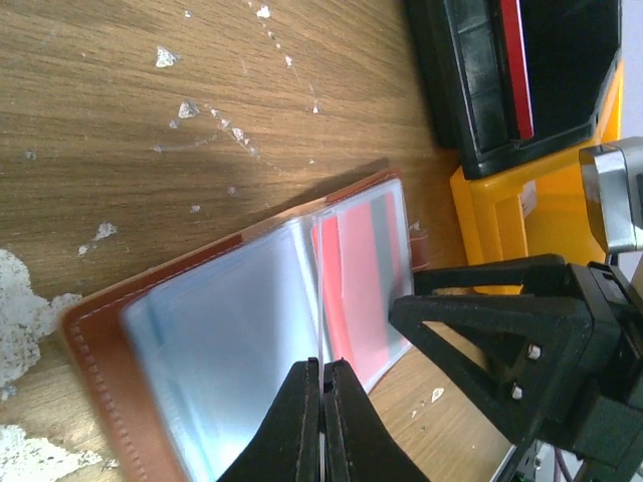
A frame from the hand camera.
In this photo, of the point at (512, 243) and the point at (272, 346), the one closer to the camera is the point at (272, 346).
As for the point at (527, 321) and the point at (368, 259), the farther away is the point at (368, 259).
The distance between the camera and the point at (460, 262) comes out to 11 in.
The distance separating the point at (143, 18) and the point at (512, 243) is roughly 9 in.
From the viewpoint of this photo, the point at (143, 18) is 4 in away.
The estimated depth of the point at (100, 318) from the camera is 4 in.
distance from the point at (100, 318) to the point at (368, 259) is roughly 5 in
